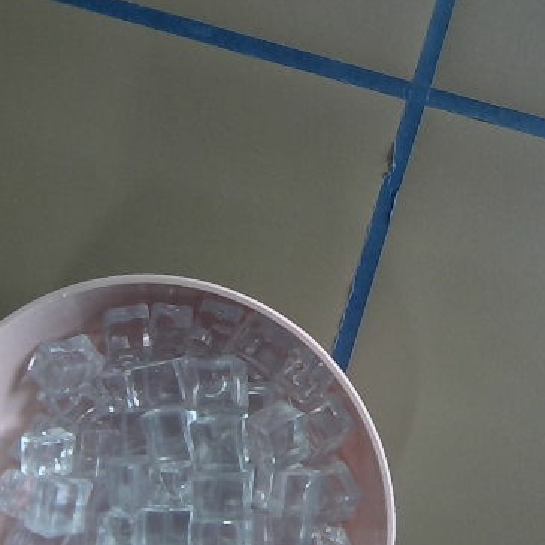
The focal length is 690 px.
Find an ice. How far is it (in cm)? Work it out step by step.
Pixel: (45, 451)
Edges: (21, 451), (73, 451)
Apparent size = 73 − 21 = 52 px
True size ≈ 2.3 cm
Depth = focal length × true size / apparent size = 690 × 2.3 / 52 = 30.5 cm
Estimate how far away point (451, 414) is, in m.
0.37
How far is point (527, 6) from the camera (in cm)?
36.5
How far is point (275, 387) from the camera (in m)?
0.32
